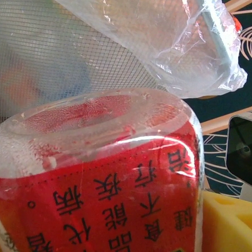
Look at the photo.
**Question:** Give the lateral move that would center the gripper on the bottle located at <98, 180>.
**Answer:** 0.4 centimetres to the left

**Question:** vertical distance from gripper axis to the bottle located at <98, 180> (end-effector frame)?
**Answer:** 3.4 centimetres up

**Question:** Where along the depth axis is the bottle located at <98, 180>, counting from the camera?
**Answer:** 5.6 centimetres

